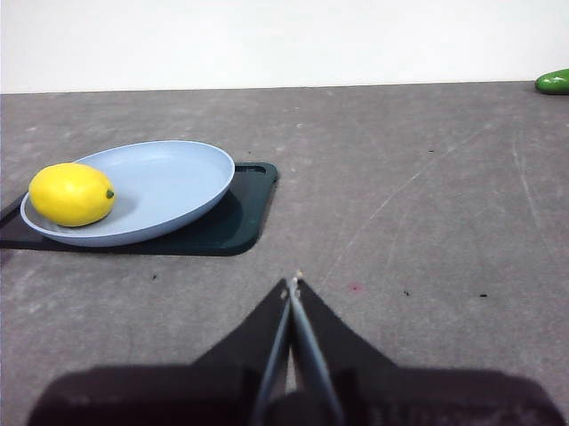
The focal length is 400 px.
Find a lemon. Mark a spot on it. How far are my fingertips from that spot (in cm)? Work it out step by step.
Where the fingertips would meet: pixel (291, 289), depth ~ 13.4 cm
Lemon: pixel (70, 193), depth ~ 34.4 cm
Ahead = object depth - fingertip depth = 34.4 - 13.4 = 21.0 cm
Right of the fingertips ~ -18.8 cm
Down from the fingertips ~ -4.2 cm
Total distance = sqrt(ahead**2 + right**2 + down**2) = sqrt(21.0**2 + (-18.8)**2 + (-4.2)**2) = 28.5 cm
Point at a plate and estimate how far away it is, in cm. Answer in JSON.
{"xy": [169, 181], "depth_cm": 43.7}
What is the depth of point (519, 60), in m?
0.680
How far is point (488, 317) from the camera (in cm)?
27.1
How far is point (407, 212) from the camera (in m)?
0.381
